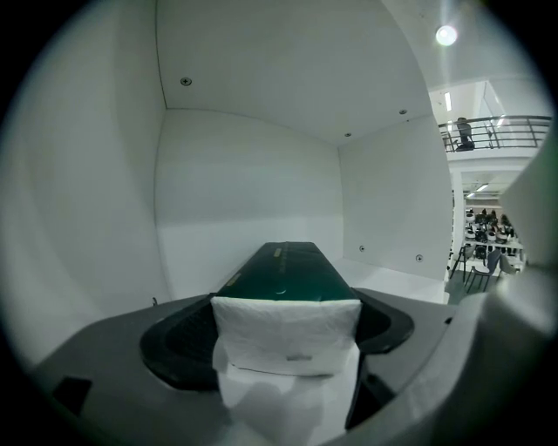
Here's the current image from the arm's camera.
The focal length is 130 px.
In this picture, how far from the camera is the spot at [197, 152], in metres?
0.155m

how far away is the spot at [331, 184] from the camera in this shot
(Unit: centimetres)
29.5cm

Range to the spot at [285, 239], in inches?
9.3in

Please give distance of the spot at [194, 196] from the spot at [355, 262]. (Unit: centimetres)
35.3cm

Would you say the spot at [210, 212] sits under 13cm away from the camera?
no

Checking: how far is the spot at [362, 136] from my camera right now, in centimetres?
24.0cm

